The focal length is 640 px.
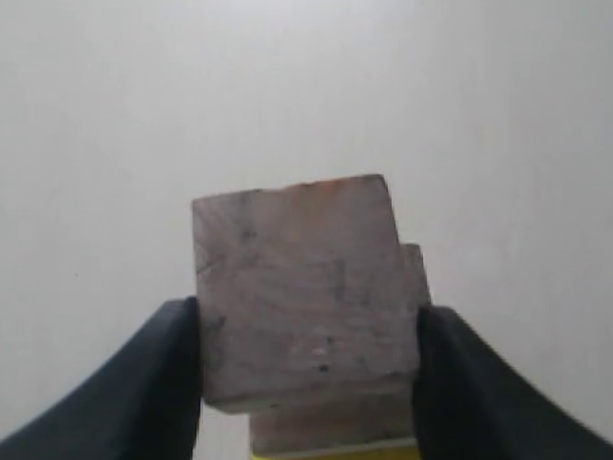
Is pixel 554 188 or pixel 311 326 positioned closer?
pixel 311 326

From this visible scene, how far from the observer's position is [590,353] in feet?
1.120

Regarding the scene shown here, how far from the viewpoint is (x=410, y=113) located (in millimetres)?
396

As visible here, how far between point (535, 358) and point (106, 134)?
0.284m

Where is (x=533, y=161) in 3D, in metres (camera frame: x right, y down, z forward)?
(0.134, -0.040, 0.379)

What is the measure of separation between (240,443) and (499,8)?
40.5 centimetres

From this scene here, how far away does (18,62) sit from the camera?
431mm

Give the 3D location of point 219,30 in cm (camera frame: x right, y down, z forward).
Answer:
(-5.9, -13.5, 42.9)

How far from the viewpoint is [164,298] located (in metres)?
0.368

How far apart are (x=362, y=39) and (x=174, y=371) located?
35.1cm

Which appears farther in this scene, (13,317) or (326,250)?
(13,317)

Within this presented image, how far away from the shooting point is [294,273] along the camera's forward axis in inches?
4.70

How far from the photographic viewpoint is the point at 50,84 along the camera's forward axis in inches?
16.68

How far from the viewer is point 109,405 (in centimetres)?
8.6

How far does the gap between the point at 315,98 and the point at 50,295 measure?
0.643 ft

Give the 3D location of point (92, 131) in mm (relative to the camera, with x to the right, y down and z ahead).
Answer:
(-136, -63, 409)

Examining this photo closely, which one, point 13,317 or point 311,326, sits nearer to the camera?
point 311,326

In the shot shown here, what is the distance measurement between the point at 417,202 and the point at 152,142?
0.168m

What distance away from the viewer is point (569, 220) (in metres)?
0.365

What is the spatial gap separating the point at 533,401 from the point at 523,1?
38.7 cm

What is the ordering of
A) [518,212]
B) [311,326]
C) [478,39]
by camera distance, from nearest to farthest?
[311,326], [518,212], [478,39]

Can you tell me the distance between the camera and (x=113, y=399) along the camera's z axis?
8.8cm

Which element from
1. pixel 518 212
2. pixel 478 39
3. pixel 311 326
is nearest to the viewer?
pixel 311 326
